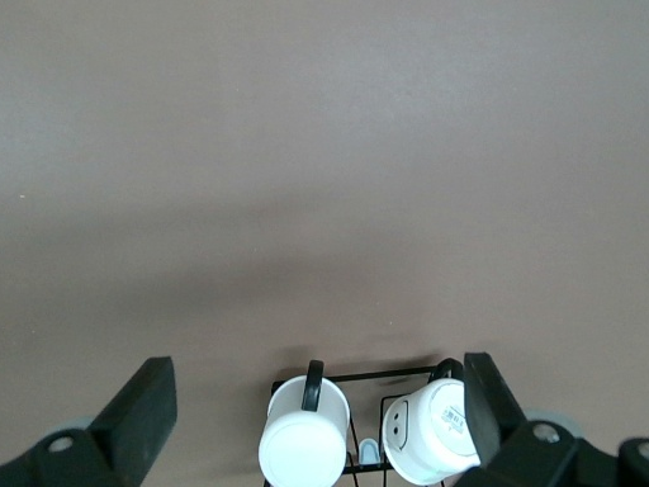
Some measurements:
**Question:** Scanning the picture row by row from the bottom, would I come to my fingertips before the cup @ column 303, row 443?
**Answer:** no

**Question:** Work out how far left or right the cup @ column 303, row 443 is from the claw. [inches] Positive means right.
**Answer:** -1.4

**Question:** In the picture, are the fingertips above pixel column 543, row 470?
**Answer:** yes

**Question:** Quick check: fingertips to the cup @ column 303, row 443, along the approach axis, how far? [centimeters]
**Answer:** 29.1

